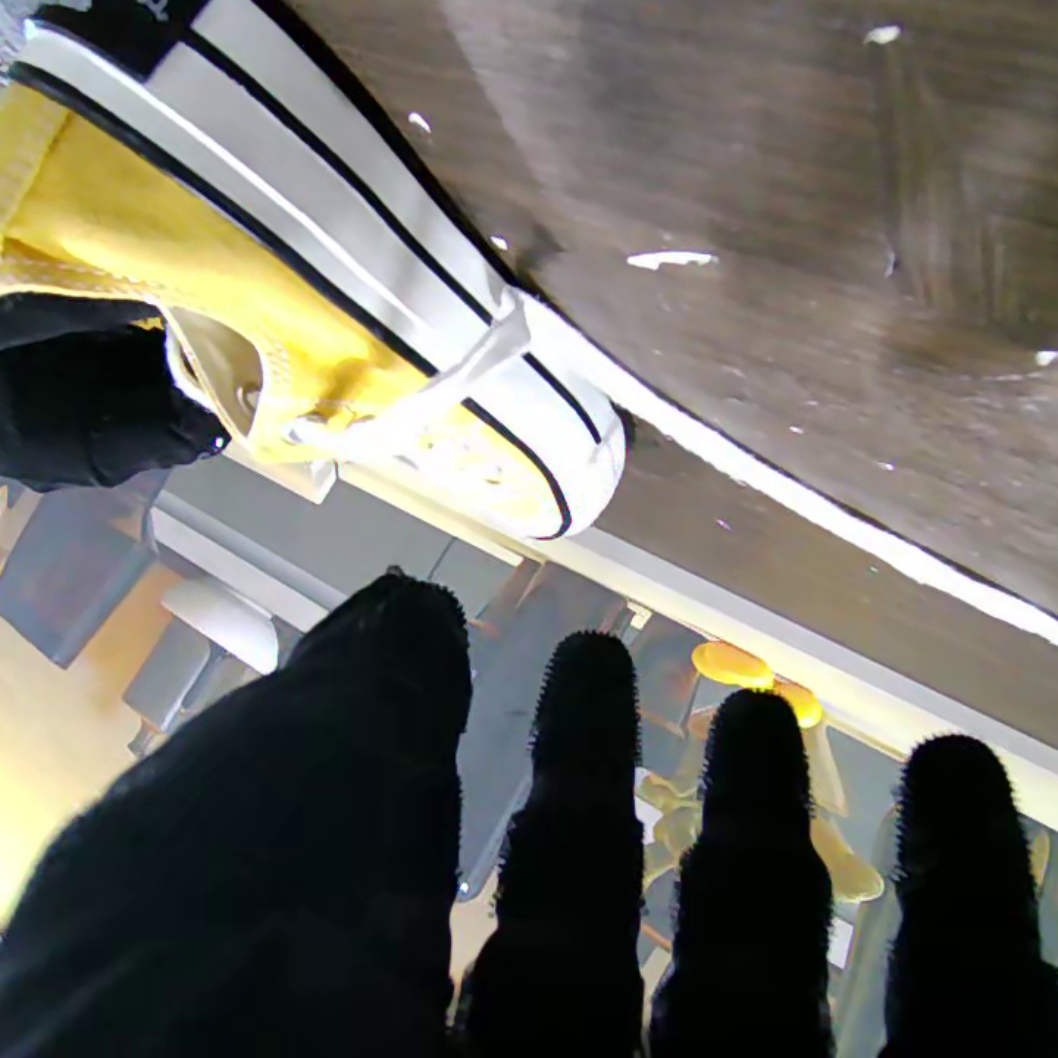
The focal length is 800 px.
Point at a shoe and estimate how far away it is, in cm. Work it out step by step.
Location: (359, 347)
Edges: (10, 74), (623, 447)
Size in pixels = sqrt((623 - 10)^2 + (447 - 74)^2) = 718 px
Real size ≈ 17.3 cm
Depth = focal length * real size / size in pixels = 800 * 17.3 / 718 = 19.3 cm
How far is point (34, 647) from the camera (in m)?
0.744
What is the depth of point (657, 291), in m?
0.180
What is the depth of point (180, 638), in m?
0.691
